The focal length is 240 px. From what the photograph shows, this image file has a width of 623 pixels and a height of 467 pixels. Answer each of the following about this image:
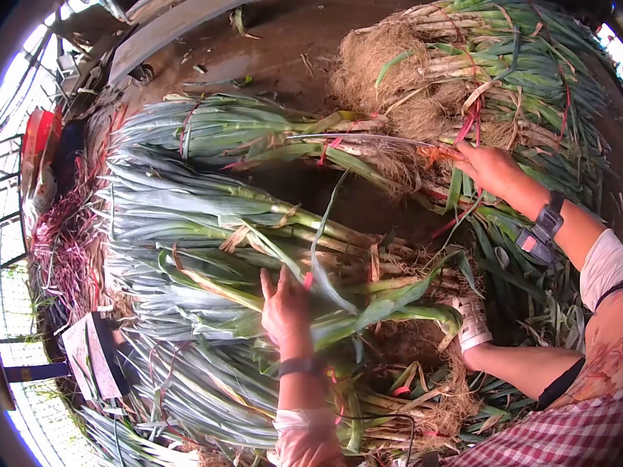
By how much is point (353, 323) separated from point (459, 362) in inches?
13.17

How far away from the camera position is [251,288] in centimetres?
43.5

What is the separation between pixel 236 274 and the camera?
0.42 meters

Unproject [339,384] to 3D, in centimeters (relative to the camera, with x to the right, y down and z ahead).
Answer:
(5.6, 32.9, 44.6)

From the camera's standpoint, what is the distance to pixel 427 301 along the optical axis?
41.1 centimetres

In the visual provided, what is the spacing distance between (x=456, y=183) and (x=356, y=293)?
0.37 m

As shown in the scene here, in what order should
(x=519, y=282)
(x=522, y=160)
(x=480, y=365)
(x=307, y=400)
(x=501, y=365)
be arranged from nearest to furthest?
(x=307, y=400), (x=501, y=365), (x=480, y=365), (x=522, y=160), (x=519, y=282)

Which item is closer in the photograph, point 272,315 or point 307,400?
point 307,400

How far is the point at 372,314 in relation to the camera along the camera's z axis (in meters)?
0.38

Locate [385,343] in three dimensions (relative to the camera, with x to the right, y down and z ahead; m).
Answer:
(0.175, 0.265, 0.515)

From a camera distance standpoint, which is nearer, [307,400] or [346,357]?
[307,400]

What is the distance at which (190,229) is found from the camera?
45.4 cm

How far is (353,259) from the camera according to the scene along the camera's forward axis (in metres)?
0.41

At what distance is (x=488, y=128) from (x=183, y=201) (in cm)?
70.2

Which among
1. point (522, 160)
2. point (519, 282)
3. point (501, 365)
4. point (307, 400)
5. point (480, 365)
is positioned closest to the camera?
point (307, 400)

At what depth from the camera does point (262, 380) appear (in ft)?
1.40

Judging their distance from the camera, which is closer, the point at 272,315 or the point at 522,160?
the point at 272,315

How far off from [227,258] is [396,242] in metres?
0.33

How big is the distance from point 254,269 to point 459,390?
549 millimetres

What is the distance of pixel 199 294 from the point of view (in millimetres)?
442

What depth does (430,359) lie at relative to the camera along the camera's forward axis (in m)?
0.49

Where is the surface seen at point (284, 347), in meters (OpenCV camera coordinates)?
(-0.045, 0.178, 0.348)

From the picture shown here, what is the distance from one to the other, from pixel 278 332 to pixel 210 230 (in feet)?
0.78
